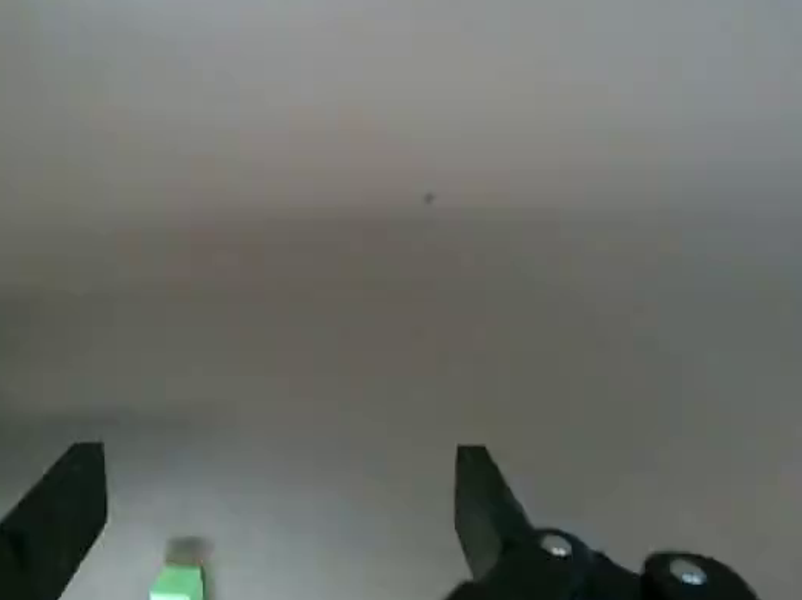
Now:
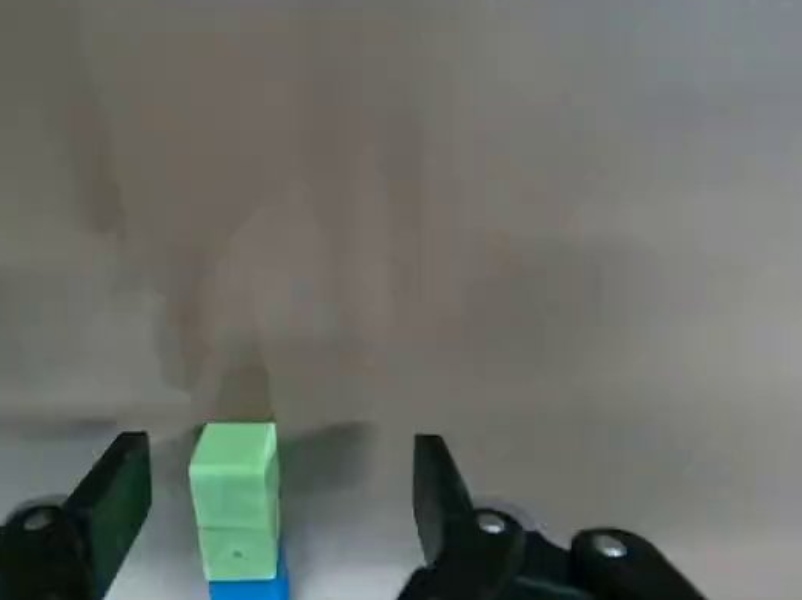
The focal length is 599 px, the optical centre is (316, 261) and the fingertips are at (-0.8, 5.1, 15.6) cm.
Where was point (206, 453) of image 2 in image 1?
[160, 585]
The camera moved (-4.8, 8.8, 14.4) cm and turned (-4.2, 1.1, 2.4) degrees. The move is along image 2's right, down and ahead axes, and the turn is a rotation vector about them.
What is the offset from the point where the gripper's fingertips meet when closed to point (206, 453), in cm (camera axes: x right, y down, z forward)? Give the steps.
Match in image 1: (160, 585)
Lens distortion: too large to triangulate
Depth ≈ 14.8 cm
Right of the camera = (x − centre x) × depth ÷ focal length = (206 − 316) × 14.8 ÷ 599 = -2.7 cm
Down from the camera = (y − centre y) × depth ÷ focal length = (453 − 261) × 14.8 ÷ 599 = 4.7 cm
From the fingertips = (right, down, depth) − fingertips = (-2.7, 4.7, 14.8) − (-0.8, 5.1, 15.6) = (-1.9, -0.4, -0.8) cm
Between the fingers? yes
